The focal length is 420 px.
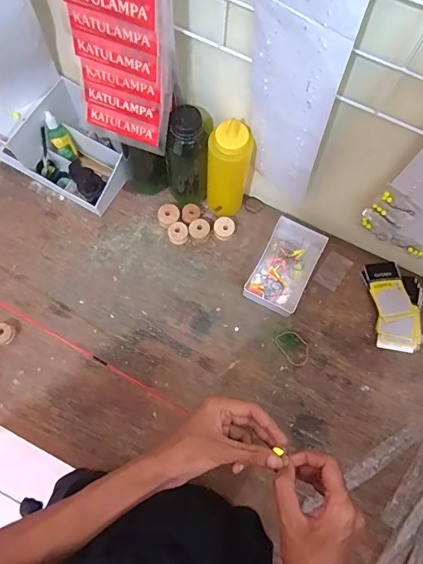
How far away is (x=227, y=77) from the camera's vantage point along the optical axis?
0.495 meters

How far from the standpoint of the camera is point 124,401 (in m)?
0.612

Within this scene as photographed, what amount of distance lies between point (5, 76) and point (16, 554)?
0.570m

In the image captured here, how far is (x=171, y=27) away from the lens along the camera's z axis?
1.373 ft

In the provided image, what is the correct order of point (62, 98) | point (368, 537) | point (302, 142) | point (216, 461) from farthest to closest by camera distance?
point (62, 98) → point (368, 537) → point (302, 142) → point (216, 461)

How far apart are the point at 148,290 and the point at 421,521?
499 mm

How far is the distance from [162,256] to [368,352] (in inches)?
13.95

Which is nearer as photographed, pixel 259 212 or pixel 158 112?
pixel 158 112

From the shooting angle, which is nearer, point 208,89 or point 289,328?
point 208,89

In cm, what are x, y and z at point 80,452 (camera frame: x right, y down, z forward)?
(-18.8, 24.5, 59.8)

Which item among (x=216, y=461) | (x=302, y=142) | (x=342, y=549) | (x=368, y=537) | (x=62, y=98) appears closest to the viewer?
(x=342, y=549)

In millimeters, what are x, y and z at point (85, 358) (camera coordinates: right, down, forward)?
(-190, 115, 628)

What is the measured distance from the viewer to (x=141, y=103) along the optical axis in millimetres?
497

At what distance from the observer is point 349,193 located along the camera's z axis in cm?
56.9

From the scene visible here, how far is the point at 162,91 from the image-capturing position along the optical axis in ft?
1.559

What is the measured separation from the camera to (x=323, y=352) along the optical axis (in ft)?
2.089

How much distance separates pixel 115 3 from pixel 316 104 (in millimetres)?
214

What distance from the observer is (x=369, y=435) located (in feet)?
1.980

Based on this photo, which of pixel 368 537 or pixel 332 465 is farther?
pixel 368 537

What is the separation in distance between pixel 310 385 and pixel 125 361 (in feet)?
0.917

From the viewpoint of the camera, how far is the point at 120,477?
404mm

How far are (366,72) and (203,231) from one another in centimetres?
33.3

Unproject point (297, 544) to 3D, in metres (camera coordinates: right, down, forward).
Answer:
(0.076, 0.233, 0.370)
